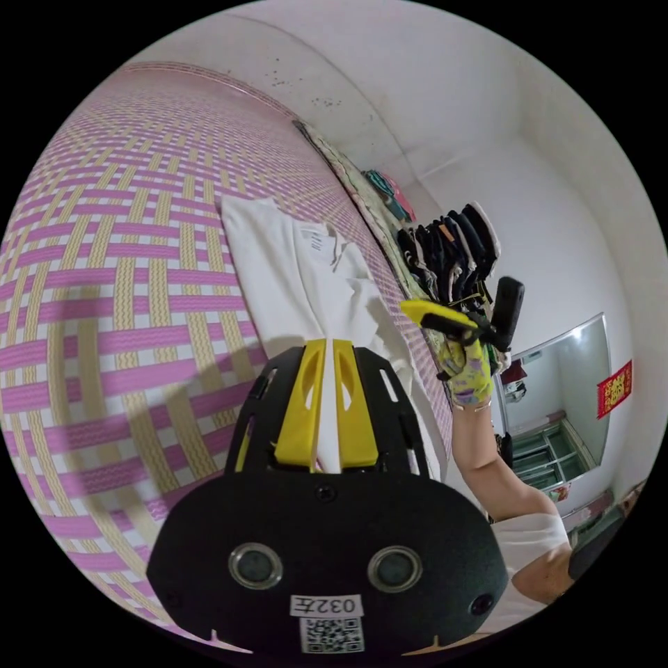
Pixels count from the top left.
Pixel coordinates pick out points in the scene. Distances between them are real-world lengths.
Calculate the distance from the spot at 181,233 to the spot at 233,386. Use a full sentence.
In the real scene, the spot at 181,233 and the spot at 233,386 are separated by 15.2 cm, point to point.
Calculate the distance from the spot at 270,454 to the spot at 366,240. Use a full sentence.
In the real scene, the spot at 270,454 and the spot at 366,240 are separated by 69.5 cm, point to point.
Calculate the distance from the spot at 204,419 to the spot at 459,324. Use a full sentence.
In the real scene, the spot at 204,419 and the spot at 459,324 are separated by 26.7 cm, point to point.
